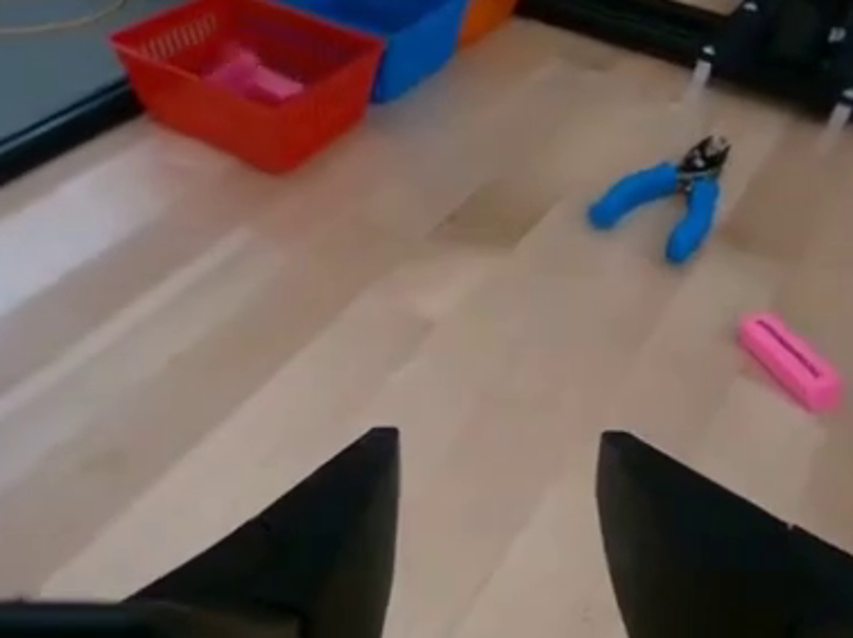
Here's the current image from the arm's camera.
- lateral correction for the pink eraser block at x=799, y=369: right 17.3 centimeters
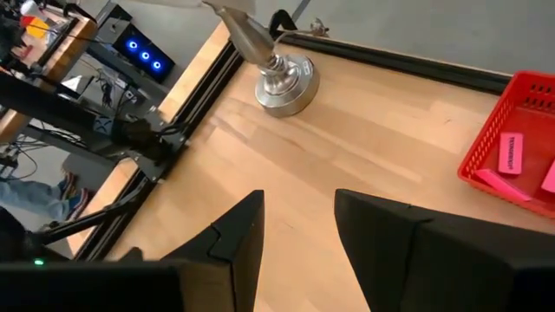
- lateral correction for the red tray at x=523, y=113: right 30.4 centimeters
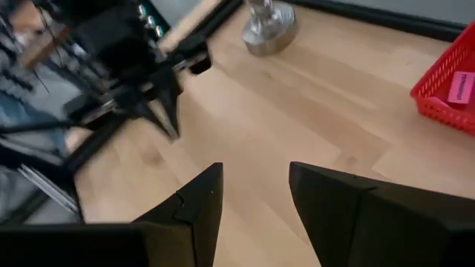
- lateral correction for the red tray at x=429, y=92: right 25.6 centimeters
